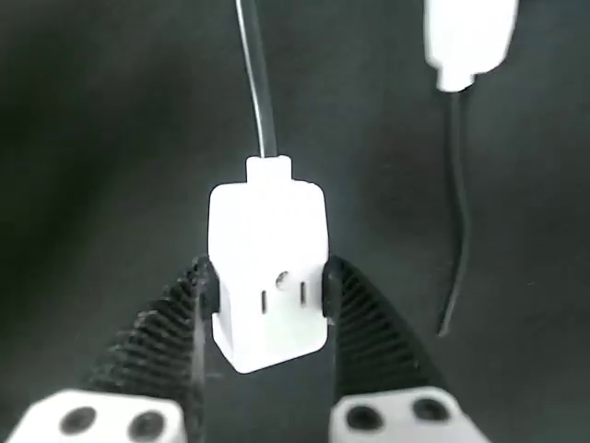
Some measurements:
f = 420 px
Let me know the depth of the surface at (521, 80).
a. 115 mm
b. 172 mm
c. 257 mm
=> b
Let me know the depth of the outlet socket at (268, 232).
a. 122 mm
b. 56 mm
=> a
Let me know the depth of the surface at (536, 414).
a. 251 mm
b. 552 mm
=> a
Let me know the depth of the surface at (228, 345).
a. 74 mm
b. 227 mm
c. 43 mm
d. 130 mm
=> d
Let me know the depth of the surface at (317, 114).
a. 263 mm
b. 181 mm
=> b
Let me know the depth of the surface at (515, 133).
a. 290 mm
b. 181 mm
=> b
